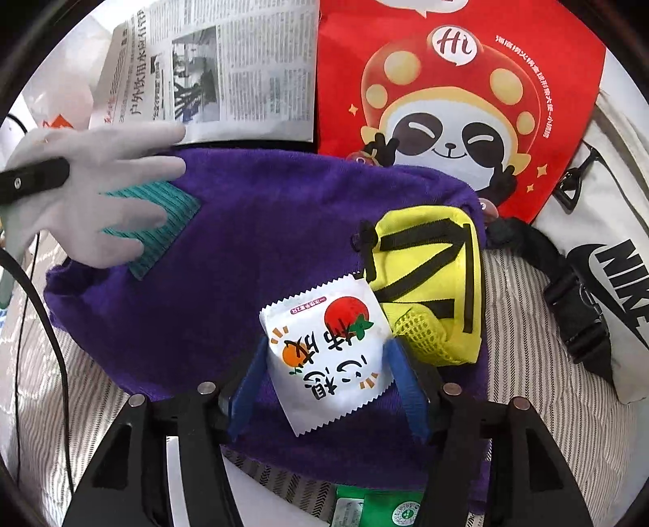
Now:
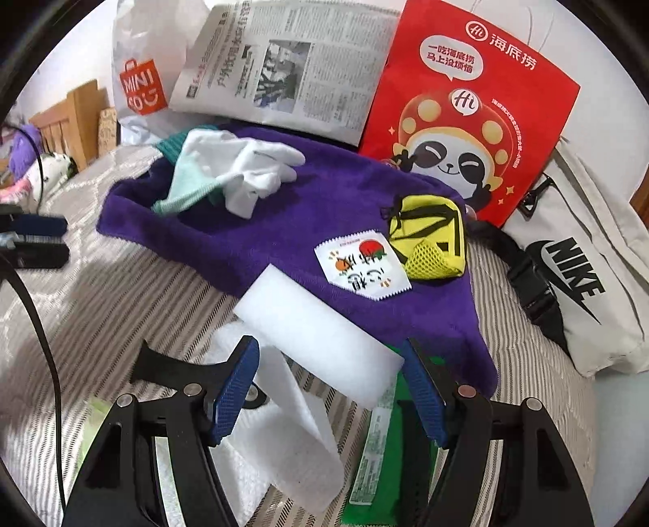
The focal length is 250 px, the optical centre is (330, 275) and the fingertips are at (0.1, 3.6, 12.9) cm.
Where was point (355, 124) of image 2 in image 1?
[300, 113]
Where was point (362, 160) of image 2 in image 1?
[319, 162]
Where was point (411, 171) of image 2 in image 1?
[394, 164]
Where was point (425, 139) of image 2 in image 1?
[406, 112]
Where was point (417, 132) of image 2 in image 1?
[392, 104]
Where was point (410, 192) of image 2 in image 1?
[394, 203]
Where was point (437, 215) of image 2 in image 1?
[437, 240]
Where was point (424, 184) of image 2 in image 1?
[417, 180]
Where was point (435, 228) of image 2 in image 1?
[435, 268]
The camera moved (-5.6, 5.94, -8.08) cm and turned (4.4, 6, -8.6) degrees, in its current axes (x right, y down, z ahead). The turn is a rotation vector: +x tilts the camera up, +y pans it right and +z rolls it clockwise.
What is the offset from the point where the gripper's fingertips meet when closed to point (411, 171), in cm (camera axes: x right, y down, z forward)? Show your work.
Same point in image 1: (394, 164)
Lens distortion: too large to triangulate
Depth by eye: about 28.5 cm
Right of the camera: about 10.3 cm
Down from the camera: about -13.2 cm
From the fingertips = (right, down, depth) - fingertips = (10.3, -13.2, 28.5) - (0.1, 3.6, 12.9) = (10.2, -16.8, 15.6) cm
Between the fingers? no
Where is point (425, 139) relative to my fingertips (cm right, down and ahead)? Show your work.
Same point in image 1: (406, 112)
Lens distortion: too large to triangulate
Depth by eye: about 25.1 cm
Right of the camera: about 11.5 cm
Down from the camera: about -16.3 cm
From the fingertips = (right, down, depth) - fingertips = (11.5, -16.3, 25.1) - (0.1, 3.6, 12.9) = (11.4, -19.9, 12.2) cm
Between the fingers? no
